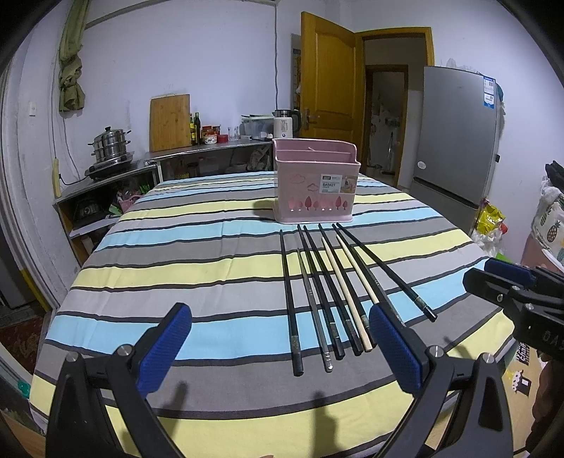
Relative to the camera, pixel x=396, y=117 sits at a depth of 10.5 feet.
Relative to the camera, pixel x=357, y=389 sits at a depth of 0.5 feet.
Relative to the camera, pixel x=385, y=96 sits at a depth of 9.4 feet.
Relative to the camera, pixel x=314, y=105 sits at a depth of 5.0 feet.
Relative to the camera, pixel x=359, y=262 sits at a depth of 0.9 feet.
